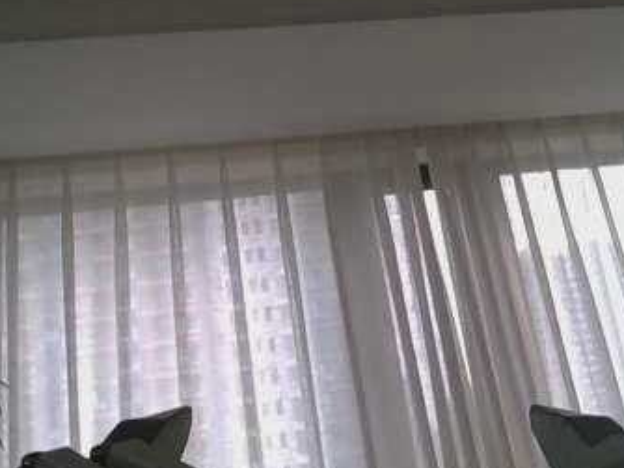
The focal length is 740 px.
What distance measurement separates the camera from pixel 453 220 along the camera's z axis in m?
2.784

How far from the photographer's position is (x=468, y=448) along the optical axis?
2466mm

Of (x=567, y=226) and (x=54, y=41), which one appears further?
(x=567, y=226)

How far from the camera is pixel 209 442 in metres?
2.384

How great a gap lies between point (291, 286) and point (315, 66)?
81.3cm

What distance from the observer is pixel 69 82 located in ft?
6.843

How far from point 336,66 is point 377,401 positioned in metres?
1.123

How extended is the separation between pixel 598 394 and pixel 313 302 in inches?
42.13

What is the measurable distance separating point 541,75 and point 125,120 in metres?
1.360

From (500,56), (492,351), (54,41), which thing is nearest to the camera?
(54,41)

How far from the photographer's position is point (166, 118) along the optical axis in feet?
7.849

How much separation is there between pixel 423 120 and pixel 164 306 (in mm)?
1136

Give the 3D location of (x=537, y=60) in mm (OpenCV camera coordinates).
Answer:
(710, -546, 2304)

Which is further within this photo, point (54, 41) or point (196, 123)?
point (196, 123)

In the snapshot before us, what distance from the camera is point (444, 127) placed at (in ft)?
9.586

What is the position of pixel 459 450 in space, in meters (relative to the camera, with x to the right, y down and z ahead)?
(0.500, 0.735, 2.460)

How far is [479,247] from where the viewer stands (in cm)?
275.5

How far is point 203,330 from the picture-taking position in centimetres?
252.1

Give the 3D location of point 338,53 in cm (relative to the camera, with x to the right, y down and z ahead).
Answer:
(7.5, -51.6, 210.4)

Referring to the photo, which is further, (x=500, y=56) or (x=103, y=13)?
(x=500, y=56)

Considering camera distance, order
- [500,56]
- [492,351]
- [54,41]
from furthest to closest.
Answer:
[492,351] > [500,56] > [54,41]

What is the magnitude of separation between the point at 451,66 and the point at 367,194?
659 millimetres

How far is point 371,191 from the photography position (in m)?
2.773
